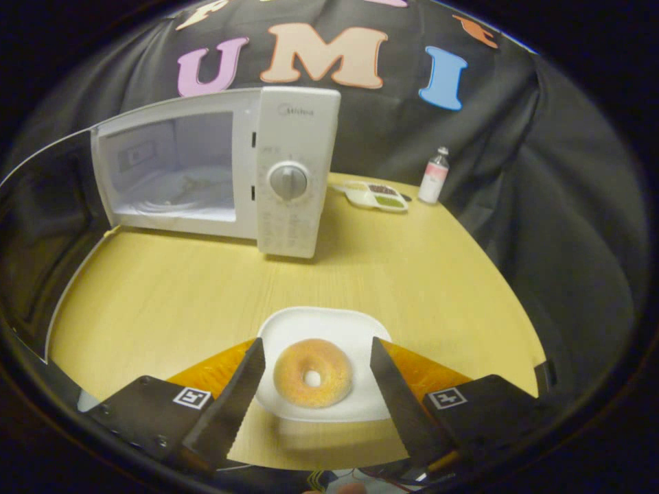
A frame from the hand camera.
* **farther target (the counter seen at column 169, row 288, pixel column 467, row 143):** pixel column 467, row 143
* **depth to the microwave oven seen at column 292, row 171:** 22.3 cm
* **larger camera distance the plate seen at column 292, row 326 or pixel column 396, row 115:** pixel column 396, row 115
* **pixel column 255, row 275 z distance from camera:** 28.5 cm
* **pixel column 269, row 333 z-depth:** 21.5 cm
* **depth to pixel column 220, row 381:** 7.8 cm
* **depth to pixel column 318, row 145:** 20.8 cm
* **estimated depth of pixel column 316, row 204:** 25.5 cm
